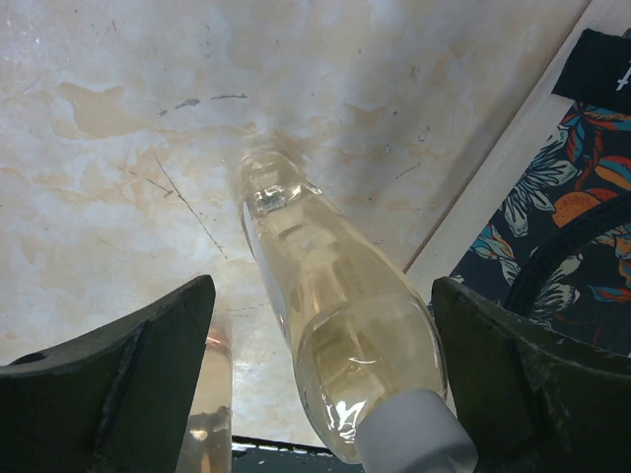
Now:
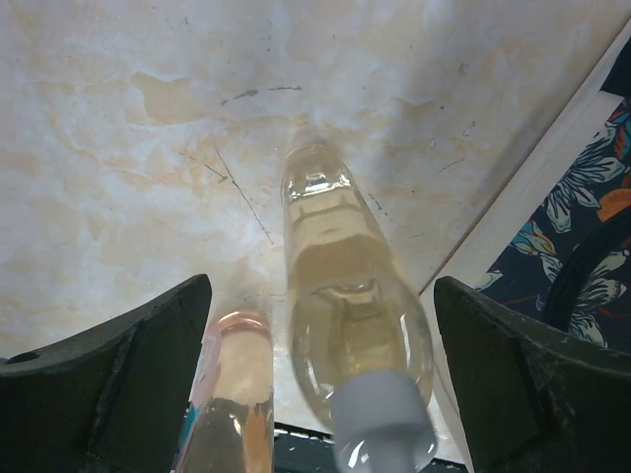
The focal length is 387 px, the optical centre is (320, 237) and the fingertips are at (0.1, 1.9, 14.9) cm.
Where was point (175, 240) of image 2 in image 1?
[121, 259]
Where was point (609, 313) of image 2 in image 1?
[565, 320]
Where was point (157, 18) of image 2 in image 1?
[80, 22]
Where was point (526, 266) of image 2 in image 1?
[486, 270]
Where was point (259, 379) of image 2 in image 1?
[216, 396]
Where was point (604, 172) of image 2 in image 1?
[558, 176]
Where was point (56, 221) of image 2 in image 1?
out of view
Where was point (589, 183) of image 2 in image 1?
[544, 187]
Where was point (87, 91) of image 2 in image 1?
[6, 103]
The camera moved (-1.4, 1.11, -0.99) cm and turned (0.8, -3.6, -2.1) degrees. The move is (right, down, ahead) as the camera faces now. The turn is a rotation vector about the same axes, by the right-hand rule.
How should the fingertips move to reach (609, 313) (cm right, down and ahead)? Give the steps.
Same point in image 1: (565, 320)
Lens distortion: small
Corrected for the turn = (565, 320) rotated by (-0.8, 3.6, 2.1) degrees = (598, 339)
Disparity in y = 339 - 313 = 26 px
Pixels from centre = 339 - 237 = 102 px
Depth = (focal length × move down - pixels from centre × move ahead) / disparity = (387 × 1.11 - 102 × (-0.99)) / 26 = (429.57 - (-100.98)) / 26 = 530.55 / 26 = 20.4 cm
Right of the camera ≈ 15.5 cm
Down from the camera ≈ 4.1 cm
From the fingertips = (right, down, depth) - fingertips = (15.5, 4.1, 20.4) - (0.1, 1.9, 14.9) = (15.4, 2.2, 5.5) cm
Would closing now pinch that exact spot? no
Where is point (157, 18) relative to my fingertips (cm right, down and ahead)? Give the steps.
Same point in image 1: (80, 22)
Lens distortion: small
Corrected for the turn = (80, 22) rotated by (-0.8, 3.6, 2.1) degrees = (122, 29)
Disparity in x = 122 - 157 = -35 px
Pixels from centre = 122 - 320 = -198 px
Depth = (focal length × move right - pixels from centre × move ahead) / disparity = (387 × (-1.4) - (-198) × (-0.99)) / (-35) = (-541.8 - 196.02) / (-35) = -737.82 / (-35) = 21.1 cm
Right of the camera ≈ -9.1 cm
Down from the camera ≈ -12.1 cm
From the fingertips = (right, down, depth) - fingertips = (-9.1, -12.1, 21.1) - (0.1, 1.9, 14.9) = (-9.2, -14.0, 6.2) cm
Would closing now pinch that exact spot? no
